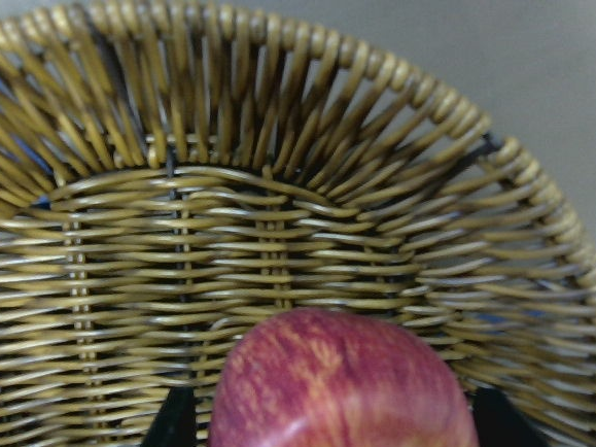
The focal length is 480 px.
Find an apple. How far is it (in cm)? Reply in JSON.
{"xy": [336, 402], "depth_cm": 9.7}
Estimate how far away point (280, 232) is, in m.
0.16
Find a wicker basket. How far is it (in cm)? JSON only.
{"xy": [180, 172], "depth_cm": 15.4}
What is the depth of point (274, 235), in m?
0.16
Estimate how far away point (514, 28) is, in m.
0.15
